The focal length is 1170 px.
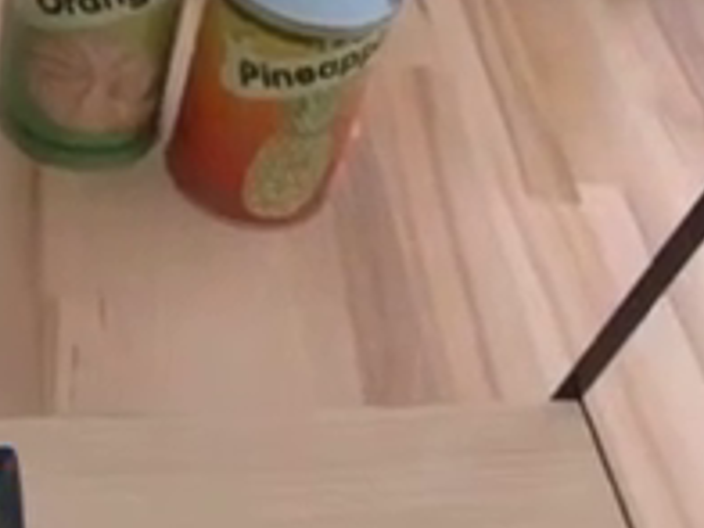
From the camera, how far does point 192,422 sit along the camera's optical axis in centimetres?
33.6

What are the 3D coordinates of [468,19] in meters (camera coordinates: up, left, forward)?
(0.121, -0.057, 0.586)

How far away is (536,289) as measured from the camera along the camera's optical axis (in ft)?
1.56

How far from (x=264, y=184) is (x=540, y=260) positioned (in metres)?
0.12

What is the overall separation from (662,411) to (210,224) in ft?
0.61

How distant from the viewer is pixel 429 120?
0.53 metres

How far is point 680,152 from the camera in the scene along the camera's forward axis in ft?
1.84

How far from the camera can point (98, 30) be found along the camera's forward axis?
15.77 inches

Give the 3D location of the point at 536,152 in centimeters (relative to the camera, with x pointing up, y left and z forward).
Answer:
(5.0, -8.2, 53.2)

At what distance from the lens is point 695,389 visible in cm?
46.3

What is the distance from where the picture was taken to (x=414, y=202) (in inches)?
19.22

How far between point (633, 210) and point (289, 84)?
0.626 ft

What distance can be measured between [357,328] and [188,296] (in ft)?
0.21

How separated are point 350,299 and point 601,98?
20.1 cm

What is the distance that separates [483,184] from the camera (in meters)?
0.51

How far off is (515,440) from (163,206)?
0.17m

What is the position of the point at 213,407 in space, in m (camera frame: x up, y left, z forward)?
(-0.049, 0.047, 0.393)

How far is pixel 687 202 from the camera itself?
0.54 m
